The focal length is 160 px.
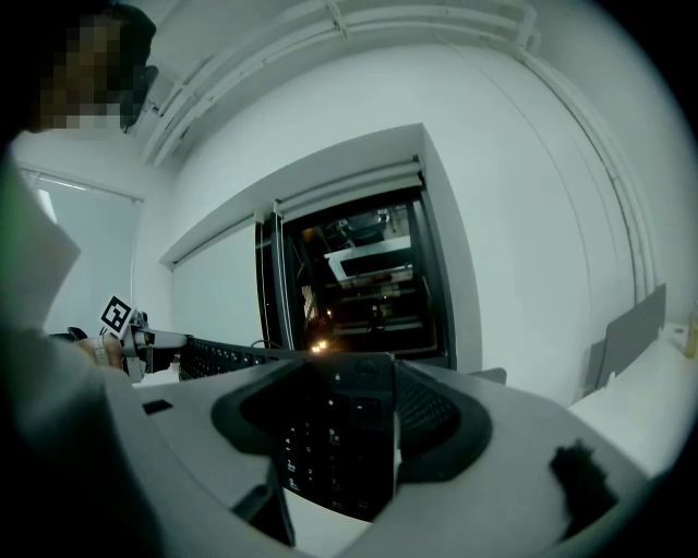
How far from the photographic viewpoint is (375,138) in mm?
494

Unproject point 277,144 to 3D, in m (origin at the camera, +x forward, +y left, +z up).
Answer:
(0.600, 0.343, 0.617)

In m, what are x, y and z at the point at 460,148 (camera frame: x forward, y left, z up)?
(0.387, -0.347, 0.412)

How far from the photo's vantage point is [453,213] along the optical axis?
43.5 cm

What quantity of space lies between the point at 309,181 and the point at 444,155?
560 mm

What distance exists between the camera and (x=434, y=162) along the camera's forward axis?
0.456 m

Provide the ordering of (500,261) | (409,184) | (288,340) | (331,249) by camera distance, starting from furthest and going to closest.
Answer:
(331,249) → (288,340) → (409,184) → (500,261)

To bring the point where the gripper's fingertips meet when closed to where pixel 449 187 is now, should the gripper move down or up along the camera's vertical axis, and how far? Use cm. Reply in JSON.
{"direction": "up", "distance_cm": 31.6}

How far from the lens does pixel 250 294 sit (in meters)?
0.762

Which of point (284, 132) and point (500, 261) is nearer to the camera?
point (500, 261)

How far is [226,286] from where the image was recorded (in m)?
0.822

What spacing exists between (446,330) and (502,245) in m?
0.396

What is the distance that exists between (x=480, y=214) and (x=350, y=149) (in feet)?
1.655

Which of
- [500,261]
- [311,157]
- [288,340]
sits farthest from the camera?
[288,340]

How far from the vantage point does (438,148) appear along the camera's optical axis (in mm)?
404

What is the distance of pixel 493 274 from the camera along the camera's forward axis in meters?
0.355

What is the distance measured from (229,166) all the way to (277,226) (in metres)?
0.494

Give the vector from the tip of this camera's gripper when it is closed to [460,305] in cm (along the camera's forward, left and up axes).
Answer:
(39.7, -38.2, -4.4)

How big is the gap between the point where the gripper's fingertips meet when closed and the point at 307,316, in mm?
799

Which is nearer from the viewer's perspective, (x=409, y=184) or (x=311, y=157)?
(x=311, y=157)

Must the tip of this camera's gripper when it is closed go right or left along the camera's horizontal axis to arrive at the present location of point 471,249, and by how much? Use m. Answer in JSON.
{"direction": "right", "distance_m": 0.321}

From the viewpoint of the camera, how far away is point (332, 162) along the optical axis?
0.593m

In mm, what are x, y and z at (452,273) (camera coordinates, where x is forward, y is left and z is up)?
(553, -369, 17)

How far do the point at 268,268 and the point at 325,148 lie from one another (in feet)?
2.059

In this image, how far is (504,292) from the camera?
1.129 feet

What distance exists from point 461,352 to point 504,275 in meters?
0.331

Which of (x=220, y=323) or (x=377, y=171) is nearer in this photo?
(x=377, y=171)
